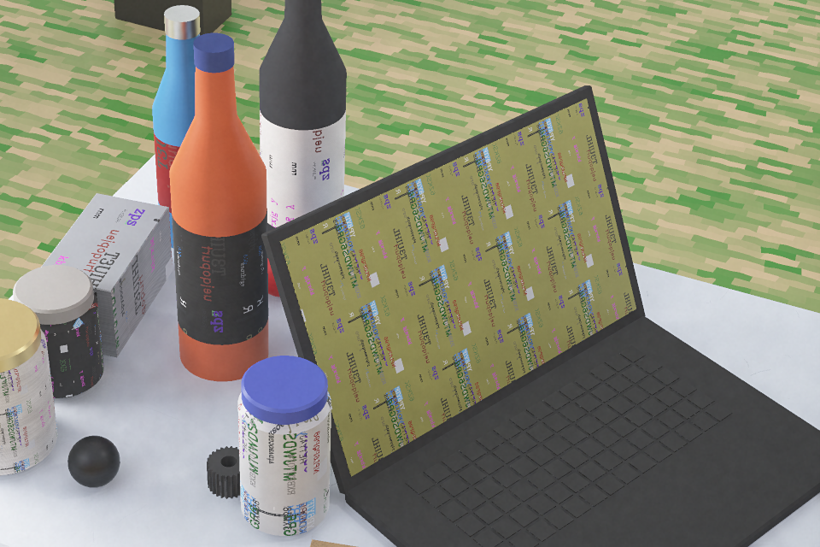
A ruler laid along the gear would read about 0.04 m.
Measured across, the ball at (94, 461) comes to 0.04 m.
Based on the photo, the length of the jar at (284, 445) is estimated at 0.14 m.
The jar at (284, 445) has a width of 0.07 m.
